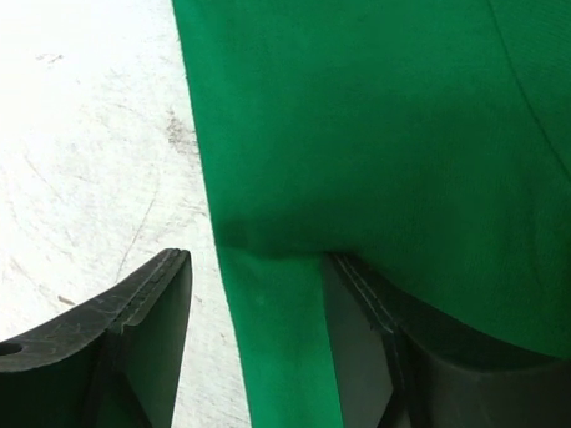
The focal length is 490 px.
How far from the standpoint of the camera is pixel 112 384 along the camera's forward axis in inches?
2.92

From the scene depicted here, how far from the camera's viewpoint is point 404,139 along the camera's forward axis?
125mm

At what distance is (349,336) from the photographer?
114mm

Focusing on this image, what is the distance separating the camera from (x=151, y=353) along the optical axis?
0.099 m

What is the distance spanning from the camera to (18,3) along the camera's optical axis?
6.78 inches

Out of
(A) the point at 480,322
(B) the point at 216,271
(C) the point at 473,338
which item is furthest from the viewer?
(B) the point at 216,271

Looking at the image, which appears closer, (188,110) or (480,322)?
(480,322)

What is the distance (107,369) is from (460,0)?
0.102m

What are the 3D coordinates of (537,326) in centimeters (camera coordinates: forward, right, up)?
(12.9, 6.4, -2.8)

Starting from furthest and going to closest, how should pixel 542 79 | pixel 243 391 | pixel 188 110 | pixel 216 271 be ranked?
pixel 243 391, pixel 216 271, pixel 188 110, pixel 542 79

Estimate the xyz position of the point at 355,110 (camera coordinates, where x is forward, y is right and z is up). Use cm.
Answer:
(12.8, 1.8, 2.7)

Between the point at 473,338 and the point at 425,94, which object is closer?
the point at 473,338

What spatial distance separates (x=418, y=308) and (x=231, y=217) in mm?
76

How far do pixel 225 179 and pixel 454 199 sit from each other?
0.223ft

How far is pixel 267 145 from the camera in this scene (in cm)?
14.2

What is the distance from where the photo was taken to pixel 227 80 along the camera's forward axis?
141 millimetres

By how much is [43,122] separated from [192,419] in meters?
0.147

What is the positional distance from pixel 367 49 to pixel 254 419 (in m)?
0.143

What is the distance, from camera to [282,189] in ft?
0.475

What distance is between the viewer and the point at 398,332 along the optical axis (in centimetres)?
8.4

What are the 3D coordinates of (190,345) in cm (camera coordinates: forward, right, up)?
(20.4, -4.0, -5.4)

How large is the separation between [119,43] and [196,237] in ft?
0.236
